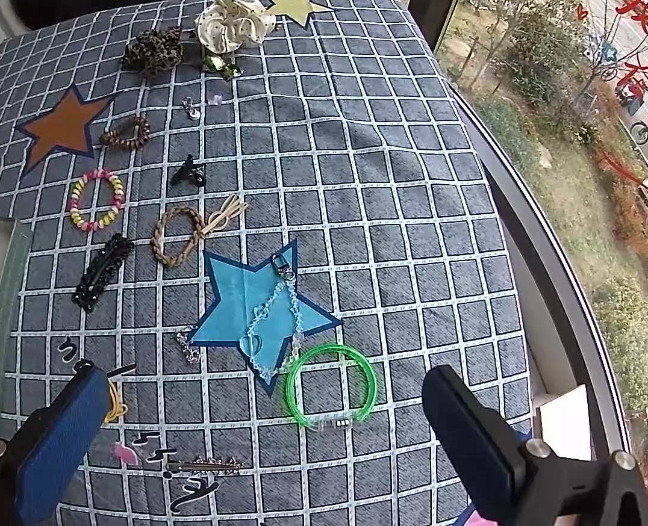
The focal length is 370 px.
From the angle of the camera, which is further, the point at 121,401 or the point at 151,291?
the point at 151,291

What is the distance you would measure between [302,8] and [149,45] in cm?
24.8

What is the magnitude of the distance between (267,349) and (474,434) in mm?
244

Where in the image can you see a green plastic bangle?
(330, 388)

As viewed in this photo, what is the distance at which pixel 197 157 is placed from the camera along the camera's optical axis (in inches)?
14.22

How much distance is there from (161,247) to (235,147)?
132mm

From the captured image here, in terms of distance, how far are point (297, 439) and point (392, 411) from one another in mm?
86

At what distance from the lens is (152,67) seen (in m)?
0.357

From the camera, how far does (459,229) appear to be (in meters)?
0.372

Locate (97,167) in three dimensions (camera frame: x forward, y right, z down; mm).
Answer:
(342, -245, -108)

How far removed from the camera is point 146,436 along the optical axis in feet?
0.867

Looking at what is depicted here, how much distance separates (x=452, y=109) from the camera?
1.414 ft

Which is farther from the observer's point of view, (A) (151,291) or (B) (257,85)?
(B) (257,85)

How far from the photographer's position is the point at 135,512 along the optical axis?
0.238 m

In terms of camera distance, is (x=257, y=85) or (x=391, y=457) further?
(x=257, y=85)

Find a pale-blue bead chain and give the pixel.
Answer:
(274, 319)

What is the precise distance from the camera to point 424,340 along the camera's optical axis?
329 millimetres

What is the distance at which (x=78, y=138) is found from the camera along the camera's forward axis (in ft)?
1.154

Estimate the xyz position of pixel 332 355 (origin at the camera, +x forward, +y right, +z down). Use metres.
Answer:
(0.314, 0.009, 0.080)
